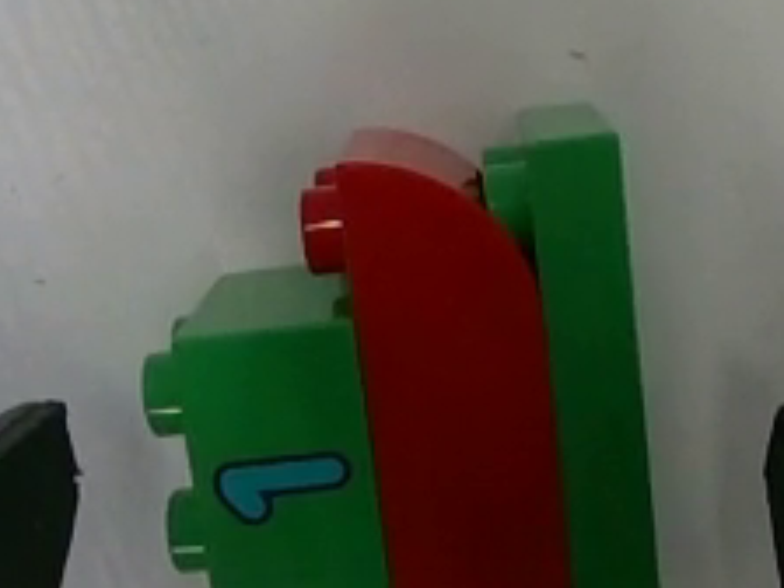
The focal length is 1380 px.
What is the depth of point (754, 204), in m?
0.17
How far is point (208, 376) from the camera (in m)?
0.14
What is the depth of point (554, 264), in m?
0.14
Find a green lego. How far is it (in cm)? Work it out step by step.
Pixel: (253, 379)
Edges: (190, 455), (367, 430)
Span in the image = sqrt((367 - 190)^2 + (455 - 430)^2) = 179 px
Physical span ≈ 1.9 cm
Distance = focal length * physical span / span in the image = 1380 * 1.9 / 179 = 14.6 cm
